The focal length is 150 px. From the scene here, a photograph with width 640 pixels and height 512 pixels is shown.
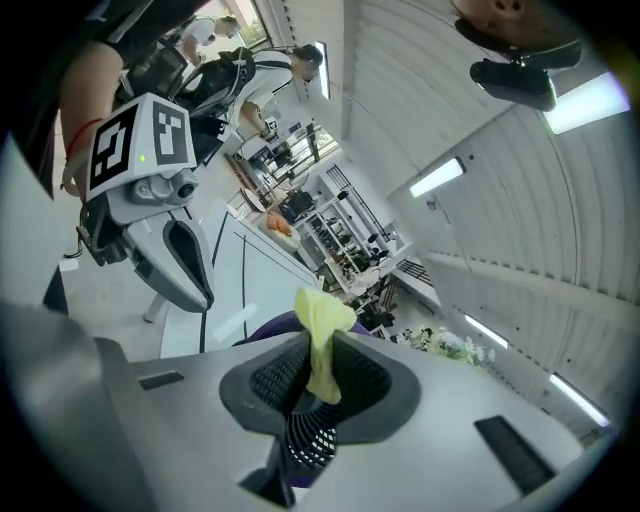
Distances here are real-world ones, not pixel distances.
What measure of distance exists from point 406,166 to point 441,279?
3.198 metres

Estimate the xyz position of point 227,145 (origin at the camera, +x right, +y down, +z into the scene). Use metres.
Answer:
(-2.379, -2.726, 2.821)

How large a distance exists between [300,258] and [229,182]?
2.277 meters

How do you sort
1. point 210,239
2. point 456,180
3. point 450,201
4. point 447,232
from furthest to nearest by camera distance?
point 447,232, point 450,201, point 456,180, point 210,239

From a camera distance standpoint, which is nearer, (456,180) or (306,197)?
(456,180)

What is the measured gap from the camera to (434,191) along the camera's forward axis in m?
2.170

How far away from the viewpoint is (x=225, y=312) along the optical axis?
22.8 centimetres

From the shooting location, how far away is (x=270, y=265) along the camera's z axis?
484 mm

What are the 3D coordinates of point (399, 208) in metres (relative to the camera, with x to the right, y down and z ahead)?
(1.936, -1.235, 3.556)

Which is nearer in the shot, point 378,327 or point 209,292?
point 209,292

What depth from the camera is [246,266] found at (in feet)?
1.190

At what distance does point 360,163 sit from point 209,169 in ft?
11.247

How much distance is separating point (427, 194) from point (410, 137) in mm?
1092

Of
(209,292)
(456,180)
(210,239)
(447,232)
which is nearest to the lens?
(209,292)

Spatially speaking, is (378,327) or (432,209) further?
(378,327)

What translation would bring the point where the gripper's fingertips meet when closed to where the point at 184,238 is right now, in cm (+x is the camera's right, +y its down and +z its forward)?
(-14.7, -7.3, 2.3)

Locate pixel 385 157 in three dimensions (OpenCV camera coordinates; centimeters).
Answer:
(128.1, -207.5, 270.0)

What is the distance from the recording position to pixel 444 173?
1368 millimetres

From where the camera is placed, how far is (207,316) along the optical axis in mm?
192

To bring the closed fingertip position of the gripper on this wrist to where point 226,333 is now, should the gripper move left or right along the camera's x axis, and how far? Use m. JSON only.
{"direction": "left", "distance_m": 0.152}

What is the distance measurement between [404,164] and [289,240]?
2602 mm

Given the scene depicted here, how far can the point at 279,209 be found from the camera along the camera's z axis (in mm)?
3264

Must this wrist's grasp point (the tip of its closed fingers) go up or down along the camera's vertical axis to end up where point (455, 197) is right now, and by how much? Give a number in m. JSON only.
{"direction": "up", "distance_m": 0.965}

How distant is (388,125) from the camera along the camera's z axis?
195.7 cm

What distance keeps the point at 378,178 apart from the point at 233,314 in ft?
13.711

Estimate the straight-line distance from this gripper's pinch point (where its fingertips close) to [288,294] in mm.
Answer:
386

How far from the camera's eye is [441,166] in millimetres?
1344
